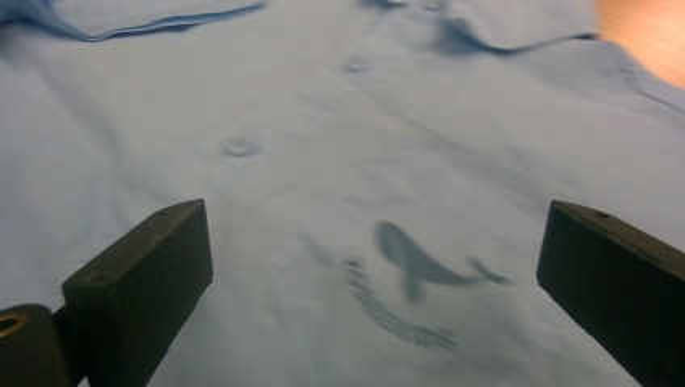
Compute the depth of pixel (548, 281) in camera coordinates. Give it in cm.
The depth is 8.8 cm.

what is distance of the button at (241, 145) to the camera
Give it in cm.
Roughly 15.9 cm from the viewpoint.

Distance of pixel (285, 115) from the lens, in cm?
Maybe 16.9 cm.

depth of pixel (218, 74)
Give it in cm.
Pixel (218, 74) sits about 18.2 cm away.

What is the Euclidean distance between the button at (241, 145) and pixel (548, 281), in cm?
12.9 cm

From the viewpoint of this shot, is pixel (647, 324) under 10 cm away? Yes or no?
yes

